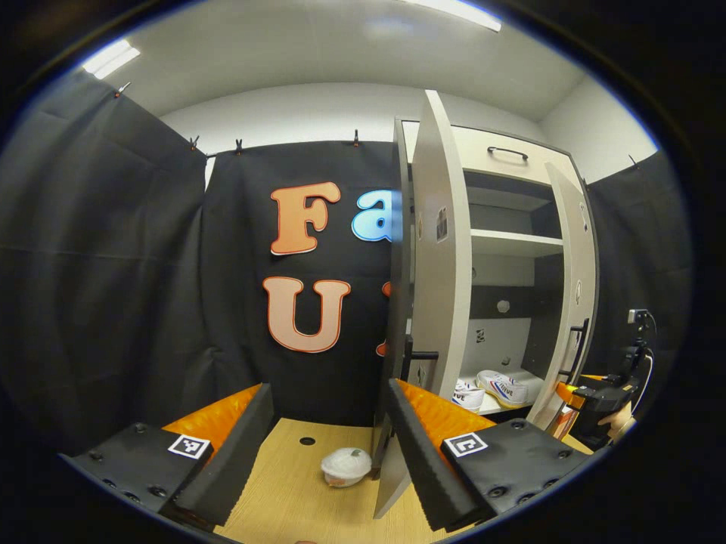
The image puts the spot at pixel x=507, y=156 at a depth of 460 mm.
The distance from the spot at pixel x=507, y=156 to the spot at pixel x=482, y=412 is 697 mm.
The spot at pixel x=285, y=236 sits 839 mm from the camera.
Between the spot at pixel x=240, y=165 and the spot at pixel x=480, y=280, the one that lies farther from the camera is the spot at pixel x=240, y=165.
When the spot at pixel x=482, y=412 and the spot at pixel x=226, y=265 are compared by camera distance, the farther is the spot at pixel x=226, y=265.
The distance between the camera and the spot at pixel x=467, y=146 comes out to 466 mm.
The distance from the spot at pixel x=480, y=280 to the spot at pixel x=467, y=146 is 461 mm.
